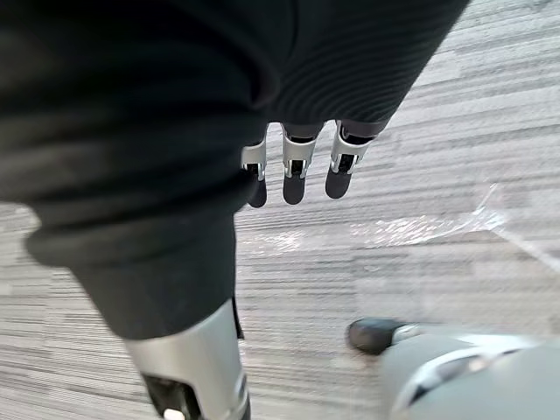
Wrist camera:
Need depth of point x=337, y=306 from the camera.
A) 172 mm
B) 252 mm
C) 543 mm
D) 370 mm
C
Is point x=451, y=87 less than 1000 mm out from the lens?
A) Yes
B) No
A
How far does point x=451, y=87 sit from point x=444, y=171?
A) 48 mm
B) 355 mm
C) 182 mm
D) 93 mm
C
